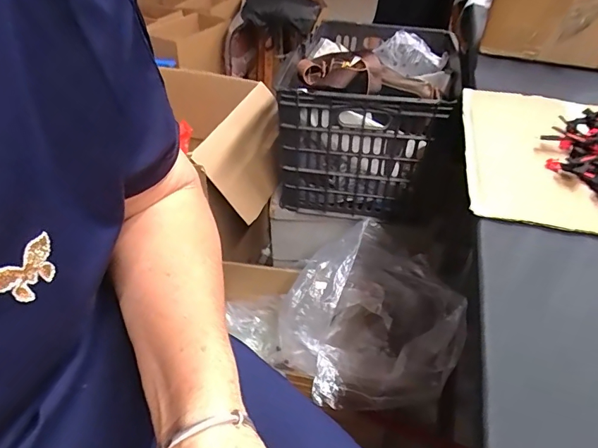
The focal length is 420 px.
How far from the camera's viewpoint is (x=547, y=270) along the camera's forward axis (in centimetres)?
37.3

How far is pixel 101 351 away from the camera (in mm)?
273

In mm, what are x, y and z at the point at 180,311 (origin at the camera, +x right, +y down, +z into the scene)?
(-70, 52, 248)

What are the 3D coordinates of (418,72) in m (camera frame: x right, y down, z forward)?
(0.287, -0.364, 1.010)

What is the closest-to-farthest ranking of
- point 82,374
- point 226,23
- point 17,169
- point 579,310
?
point 17,169, point 82,374, point 579,310, point 226,23

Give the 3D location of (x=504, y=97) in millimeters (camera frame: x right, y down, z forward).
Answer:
(301, -185, 617)

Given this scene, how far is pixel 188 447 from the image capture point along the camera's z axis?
0.190 metres

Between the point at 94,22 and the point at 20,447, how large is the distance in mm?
219

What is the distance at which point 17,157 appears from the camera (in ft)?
0.539

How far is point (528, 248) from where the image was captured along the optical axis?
0.390 meters

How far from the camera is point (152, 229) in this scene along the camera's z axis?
29.4 centimetres

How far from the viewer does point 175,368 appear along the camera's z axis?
229 millimetres

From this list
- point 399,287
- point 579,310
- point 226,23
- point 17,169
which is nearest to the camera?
point 17,169

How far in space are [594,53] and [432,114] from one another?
0.966 feet

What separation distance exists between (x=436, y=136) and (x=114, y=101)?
0.664 meters

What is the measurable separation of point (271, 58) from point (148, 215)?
1.425 m

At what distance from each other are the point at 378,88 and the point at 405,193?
0.210 m

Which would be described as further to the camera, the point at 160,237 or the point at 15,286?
the point at 160,237

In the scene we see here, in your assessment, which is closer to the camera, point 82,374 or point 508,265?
point 82,374

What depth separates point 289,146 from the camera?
32.84 inches

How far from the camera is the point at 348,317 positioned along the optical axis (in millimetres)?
827

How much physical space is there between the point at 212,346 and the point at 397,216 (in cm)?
70.2

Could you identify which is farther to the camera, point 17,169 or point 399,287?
point 399,287
